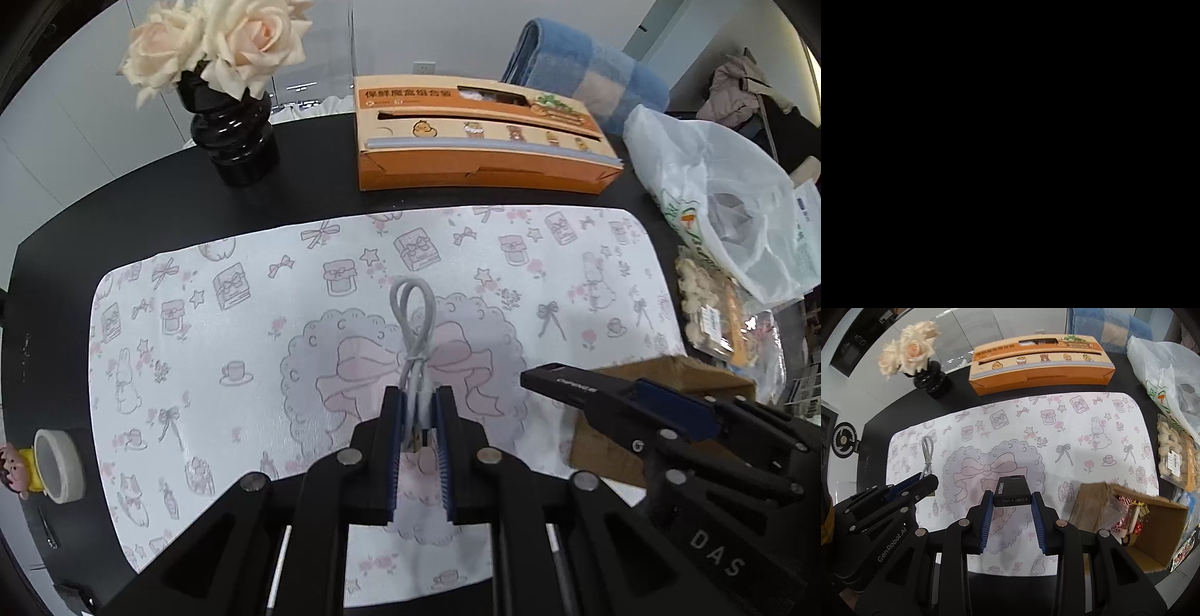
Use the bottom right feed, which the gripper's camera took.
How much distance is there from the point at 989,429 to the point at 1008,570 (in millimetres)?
219

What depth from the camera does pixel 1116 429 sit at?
0.18m

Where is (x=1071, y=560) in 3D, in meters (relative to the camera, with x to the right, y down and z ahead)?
(0.026, 0.042, 0.048)

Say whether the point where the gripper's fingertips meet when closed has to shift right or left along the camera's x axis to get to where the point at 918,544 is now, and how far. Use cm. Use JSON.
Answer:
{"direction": "left", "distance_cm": 4.7}

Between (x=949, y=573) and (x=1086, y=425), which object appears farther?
(x=1086, y=425)

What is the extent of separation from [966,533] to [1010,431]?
0.17m

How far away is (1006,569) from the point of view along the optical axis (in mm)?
174

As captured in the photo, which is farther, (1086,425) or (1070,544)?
(1086,425)

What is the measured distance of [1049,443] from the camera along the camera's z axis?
0.20m

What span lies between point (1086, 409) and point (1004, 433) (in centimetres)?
13.7

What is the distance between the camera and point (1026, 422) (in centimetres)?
21.3

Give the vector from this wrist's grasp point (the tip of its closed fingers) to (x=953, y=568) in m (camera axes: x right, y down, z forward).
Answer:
(-0.024, 0.007, -0.085)

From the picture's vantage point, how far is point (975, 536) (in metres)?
0.07

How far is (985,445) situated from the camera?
220 mm

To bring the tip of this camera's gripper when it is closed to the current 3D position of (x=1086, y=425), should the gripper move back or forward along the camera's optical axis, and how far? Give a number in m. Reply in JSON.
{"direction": "forward", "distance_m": 0.062}

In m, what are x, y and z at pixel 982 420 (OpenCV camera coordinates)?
(-0.046, -0.071, 0.231)

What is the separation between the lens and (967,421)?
9.34 inches

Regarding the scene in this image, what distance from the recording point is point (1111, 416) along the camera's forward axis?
0.18 m

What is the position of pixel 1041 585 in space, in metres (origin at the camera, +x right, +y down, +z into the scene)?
(0.046, 0.182, 0.154)

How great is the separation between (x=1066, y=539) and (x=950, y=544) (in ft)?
0.19

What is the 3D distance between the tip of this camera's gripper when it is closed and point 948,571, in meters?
0.09

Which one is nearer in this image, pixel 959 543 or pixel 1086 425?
pixel 959 543

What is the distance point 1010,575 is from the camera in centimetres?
16.9

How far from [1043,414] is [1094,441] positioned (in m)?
0.09
